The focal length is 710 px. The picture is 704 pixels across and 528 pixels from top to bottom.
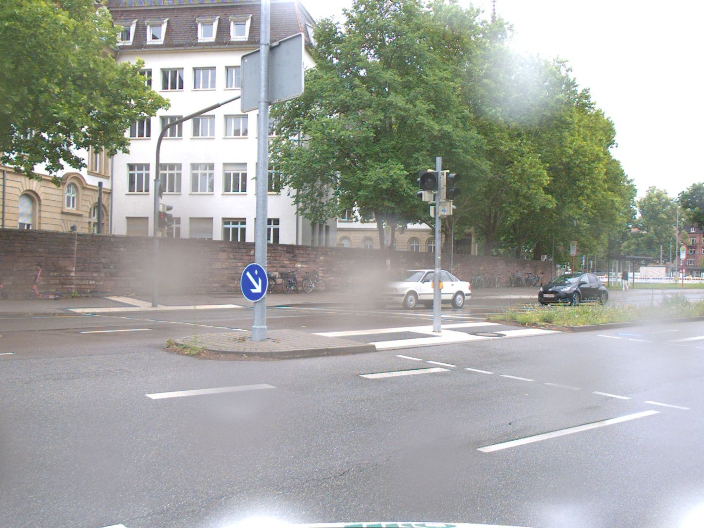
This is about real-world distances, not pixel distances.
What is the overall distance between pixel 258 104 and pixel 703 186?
7661cm

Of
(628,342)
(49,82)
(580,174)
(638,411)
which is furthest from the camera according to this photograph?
(580,174)

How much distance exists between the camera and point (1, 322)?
16.4 metres

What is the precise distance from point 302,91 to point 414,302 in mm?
14592

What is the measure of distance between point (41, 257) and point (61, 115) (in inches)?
279

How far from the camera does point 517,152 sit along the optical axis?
42955 mm

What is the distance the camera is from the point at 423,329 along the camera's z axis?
584 inches

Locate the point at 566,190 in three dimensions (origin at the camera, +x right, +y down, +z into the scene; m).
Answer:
(14.33, -4.71, 47.32)

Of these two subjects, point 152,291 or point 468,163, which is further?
point 468,163

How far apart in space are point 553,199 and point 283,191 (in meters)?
18.5

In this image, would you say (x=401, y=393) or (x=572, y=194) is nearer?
(x=401, y=393)

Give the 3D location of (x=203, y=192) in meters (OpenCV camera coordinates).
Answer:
(-10.01, -4.62, 48.04)

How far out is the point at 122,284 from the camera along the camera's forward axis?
90.5ft

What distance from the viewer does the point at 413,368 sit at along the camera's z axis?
1000 centimetres

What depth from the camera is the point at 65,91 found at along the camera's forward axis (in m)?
22.8

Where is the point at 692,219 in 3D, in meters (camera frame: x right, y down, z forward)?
(37.94, -4.71, 78.50)

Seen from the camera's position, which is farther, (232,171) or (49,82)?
(232,171)

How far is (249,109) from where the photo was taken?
40.4 feet

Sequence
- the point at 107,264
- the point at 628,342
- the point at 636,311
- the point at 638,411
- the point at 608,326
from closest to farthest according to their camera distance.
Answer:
the point at 638,411 → the point at 628,342 → the point at 608,326 → the point at 636,311 → the point at 107,264

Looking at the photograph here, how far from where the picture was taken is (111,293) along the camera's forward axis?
27.2 meters

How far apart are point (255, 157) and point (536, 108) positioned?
60.0 feet

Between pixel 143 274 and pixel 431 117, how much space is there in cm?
1686

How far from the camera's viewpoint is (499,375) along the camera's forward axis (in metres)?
9.59
